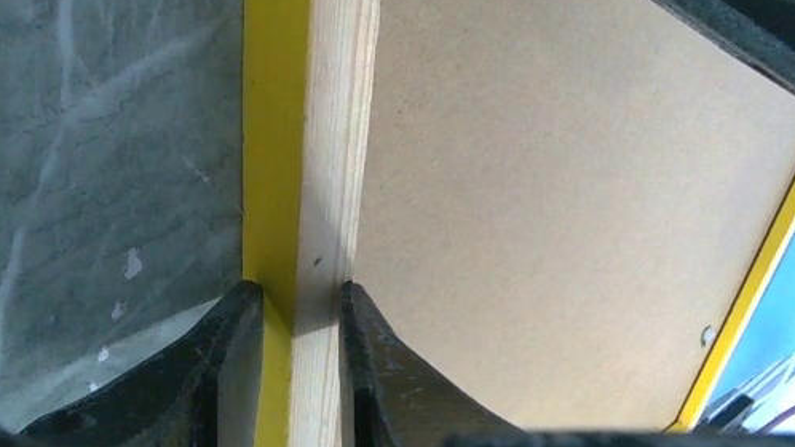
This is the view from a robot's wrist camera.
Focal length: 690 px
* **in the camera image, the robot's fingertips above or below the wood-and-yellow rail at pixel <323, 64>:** below
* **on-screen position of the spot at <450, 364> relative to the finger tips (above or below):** below
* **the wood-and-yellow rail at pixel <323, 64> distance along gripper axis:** 1.4 centimetres
